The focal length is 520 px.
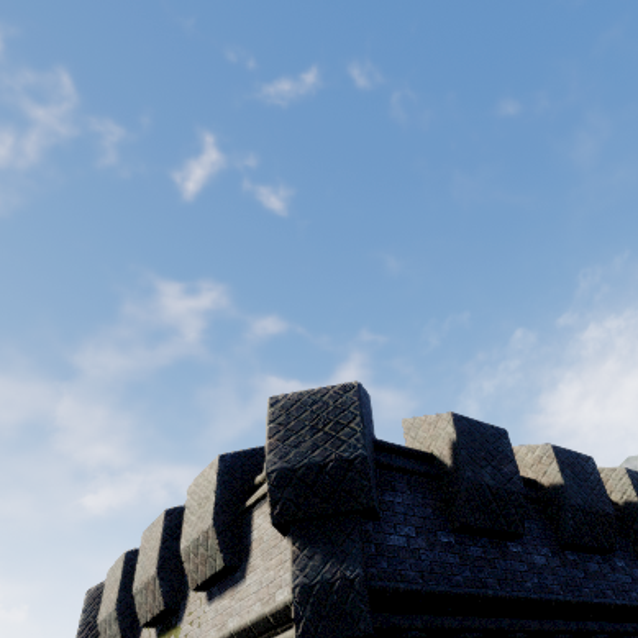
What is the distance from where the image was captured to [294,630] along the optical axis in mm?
5942

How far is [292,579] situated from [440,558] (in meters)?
2.13

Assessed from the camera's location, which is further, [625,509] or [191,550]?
[625,509]

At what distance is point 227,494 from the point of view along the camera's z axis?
8.47m

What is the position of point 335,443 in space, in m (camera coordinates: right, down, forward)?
(0.25, 1.76, 6.86)

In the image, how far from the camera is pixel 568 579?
7959 mm

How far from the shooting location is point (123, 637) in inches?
430

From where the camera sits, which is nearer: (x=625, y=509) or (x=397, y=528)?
(x=397, y=528)

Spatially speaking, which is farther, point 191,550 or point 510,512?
point 191,550

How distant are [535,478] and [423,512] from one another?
3219mm

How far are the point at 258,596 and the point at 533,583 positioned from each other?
4189 millimetres

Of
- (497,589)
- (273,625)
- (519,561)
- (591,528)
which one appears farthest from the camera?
(591,528)

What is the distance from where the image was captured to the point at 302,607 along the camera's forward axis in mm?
6010

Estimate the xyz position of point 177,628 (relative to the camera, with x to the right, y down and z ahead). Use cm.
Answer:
(-242, 558, 918)

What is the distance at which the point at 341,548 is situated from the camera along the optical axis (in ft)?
20.6

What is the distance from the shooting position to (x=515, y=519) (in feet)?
25.1

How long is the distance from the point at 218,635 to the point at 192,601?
163 cm

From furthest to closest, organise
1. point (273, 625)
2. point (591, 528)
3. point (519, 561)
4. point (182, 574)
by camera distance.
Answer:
point (182, 574), point (591, 528), point (519, 561), point (273, 625)

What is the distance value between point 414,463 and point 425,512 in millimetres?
770

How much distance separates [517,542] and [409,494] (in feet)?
7.32

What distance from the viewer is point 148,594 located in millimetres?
9850

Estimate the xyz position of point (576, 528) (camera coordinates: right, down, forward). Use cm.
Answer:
(445, 373, 829)

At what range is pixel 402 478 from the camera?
747 centimetres
